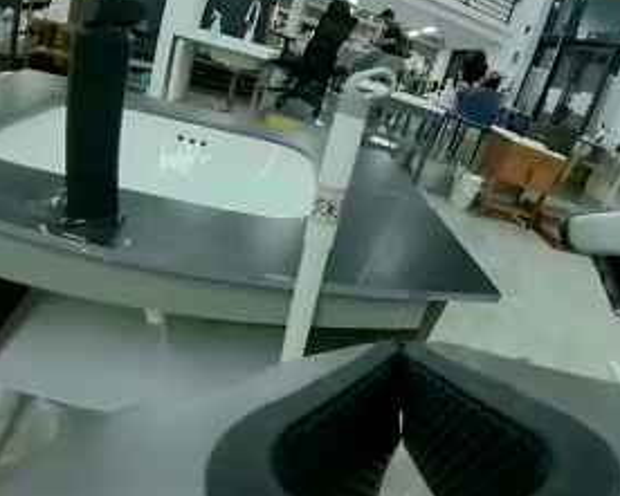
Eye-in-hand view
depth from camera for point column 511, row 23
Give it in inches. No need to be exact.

212 inches

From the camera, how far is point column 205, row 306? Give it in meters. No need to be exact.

0.31 meters

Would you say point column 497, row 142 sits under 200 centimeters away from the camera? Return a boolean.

false

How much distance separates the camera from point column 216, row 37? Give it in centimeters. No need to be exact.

217 centimeters

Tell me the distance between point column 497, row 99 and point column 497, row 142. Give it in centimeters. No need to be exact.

75 centimeters

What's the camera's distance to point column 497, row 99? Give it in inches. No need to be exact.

112 inches

